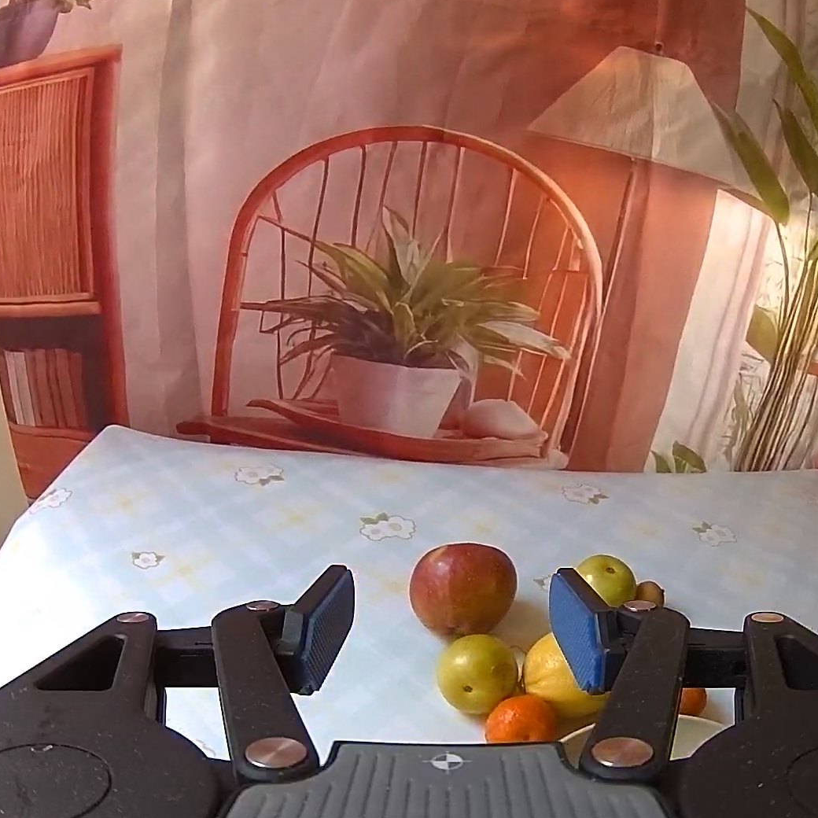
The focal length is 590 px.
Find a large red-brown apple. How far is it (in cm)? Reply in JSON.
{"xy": [462, 587], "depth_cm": 35.3}
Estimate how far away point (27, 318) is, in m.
0.558
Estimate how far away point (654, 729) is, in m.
0.062
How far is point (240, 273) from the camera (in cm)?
57.5
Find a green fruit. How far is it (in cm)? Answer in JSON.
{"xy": [475, 672], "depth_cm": 30.5}
